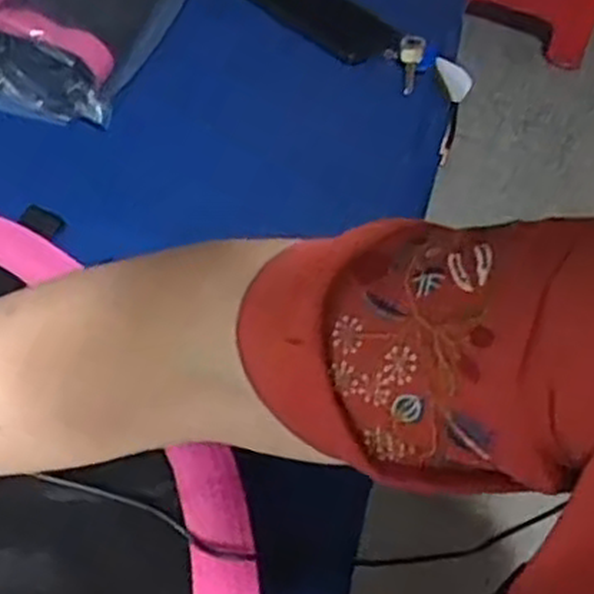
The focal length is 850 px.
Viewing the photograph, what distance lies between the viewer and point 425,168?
3.046 ft

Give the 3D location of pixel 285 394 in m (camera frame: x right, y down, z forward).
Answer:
(-0.004, 0.037, 0.319)

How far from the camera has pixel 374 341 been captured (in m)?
0.29

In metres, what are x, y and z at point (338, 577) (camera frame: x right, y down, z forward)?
(0.023, 0.156, 0.474)

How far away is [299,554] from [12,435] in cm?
20.1

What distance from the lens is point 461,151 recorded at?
5.981 feet

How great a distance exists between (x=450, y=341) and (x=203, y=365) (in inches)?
4.35

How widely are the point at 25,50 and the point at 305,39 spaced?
274mm

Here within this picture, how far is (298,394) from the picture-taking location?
315 mm

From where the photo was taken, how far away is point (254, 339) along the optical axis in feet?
1.05

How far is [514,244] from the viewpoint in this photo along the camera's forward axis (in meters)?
0.29

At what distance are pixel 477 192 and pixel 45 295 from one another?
145.9 cm

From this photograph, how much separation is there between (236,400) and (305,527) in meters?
0.17

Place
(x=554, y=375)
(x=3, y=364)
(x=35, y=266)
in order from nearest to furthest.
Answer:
(x=554, y=375)
(x=3, y=364)
(x=35, y=266)

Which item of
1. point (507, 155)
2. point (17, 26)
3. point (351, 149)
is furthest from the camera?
point (507, 155)

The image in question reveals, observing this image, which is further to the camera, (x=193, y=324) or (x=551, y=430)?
(x=193, y=324)

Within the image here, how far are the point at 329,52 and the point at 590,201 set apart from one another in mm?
1285

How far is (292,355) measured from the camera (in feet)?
1.01

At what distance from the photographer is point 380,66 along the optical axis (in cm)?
78.0

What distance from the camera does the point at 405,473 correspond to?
314 mm

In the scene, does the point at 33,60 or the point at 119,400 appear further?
the point at 33,60

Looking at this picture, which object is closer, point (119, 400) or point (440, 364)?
point (440, 364)

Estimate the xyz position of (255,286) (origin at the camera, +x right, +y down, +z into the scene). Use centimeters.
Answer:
(-1.6, -0.4, 32.6)
